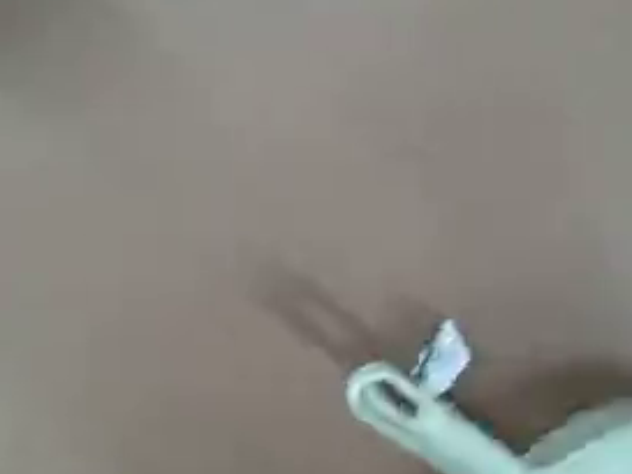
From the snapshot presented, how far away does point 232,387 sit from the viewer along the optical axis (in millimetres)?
579

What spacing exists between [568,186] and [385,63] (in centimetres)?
13.3

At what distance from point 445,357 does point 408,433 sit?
59 mm

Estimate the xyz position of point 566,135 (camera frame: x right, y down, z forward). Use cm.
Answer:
(15.0, -6.1, 53.0)

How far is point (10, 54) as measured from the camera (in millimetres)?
551

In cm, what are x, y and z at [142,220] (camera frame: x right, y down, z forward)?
(-10.6, -1.0, 56.3)

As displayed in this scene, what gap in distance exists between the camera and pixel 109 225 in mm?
566

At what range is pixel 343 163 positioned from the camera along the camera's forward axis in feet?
1.790

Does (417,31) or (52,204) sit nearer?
(417,31)

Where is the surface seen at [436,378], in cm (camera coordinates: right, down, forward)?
(7.5, 8.7, 55.1)

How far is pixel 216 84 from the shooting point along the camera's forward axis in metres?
0.543

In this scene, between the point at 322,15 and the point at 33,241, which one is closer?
the point at 322,15

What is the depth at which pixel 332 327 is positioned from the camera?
1.856 ft

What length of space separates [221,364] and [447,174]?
0.187 metres

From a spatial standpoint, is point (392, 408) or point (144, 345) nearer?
point (392, 408)

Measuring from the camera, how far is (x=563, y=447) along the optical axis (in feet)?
1.791

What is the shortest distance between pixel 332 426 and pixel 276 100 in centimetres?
21.0

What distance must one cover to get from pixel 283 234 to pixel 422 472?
0.180m

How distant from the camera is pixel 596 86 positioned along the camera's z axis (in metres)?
0.523

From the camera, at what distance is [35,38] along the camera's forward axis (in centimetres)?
54.8

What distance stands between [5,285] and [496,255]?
0.307 meters
